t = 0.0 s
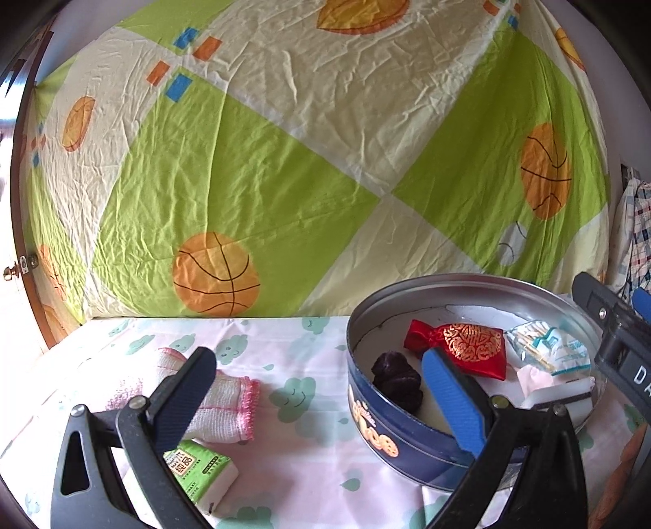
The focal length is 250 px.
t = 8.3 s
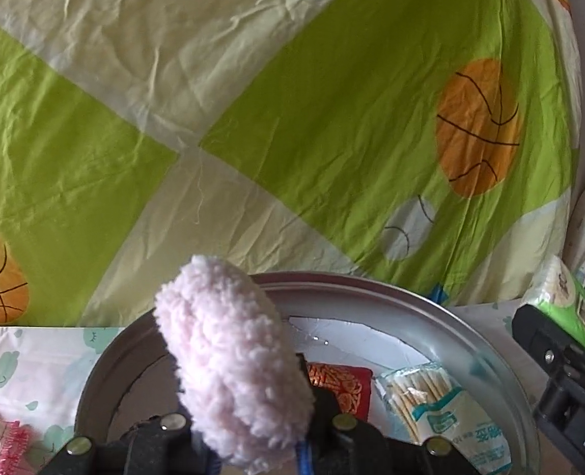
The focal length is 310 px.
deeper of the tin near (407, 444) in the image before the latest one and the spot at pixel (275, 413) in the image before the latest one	The spot at pixel (275, 413) in the image before the latest one
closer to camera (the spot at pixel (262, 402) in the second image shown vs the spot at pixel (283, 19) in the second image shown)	The spot at pixel (262, 402) in the second image shown
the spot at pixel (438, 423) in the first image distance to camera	0.140 meters
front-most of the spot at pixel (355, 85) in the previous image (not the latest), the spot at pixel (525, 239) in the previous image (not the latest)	The spot at pixel (355, 85) in the previous image (not the latest)
